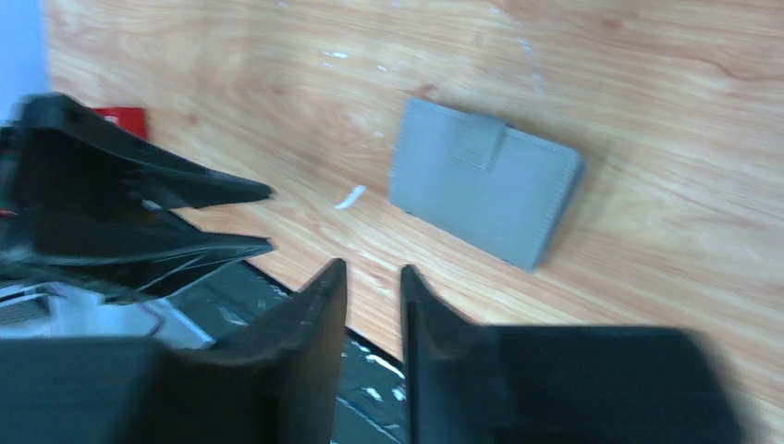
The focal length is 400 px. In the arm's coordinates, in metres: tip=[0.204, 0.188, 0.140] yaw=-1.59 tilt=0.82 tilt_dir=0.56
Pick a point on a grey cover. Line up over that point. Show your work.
Grey cover: at (483, 179)
Going straight down, the gripper lands at: (468, 217)
Error right in the picture ≈ 0.009 m
Error up in the picture ≈ 0.023 m
Picture right, in the arm's axes = (cos(yaw), sin(yaw)) = (cos(-1.59), sin(-1.59)) = (-0.019, -1.000)
Picture up, in the arm's axes = (-sin(yaw), cos(yaw)) = (1.000, -0.019)
Move = error right × picture right + error up × picture up = 0.009 × (-0.019, -1.000) + 0.023 × (1.000, -0.019) = (0.023, -0.009) m
Target = tip + move = (0.204, 0.188) + (0.023, -0.009) = (0.227, 0.179) m
Length of the move = √(0.023² + (-0.009)²) = 0.025 m
Lined up before the move (within 0.02 m)? 0.025 ≥ 0.02, so no
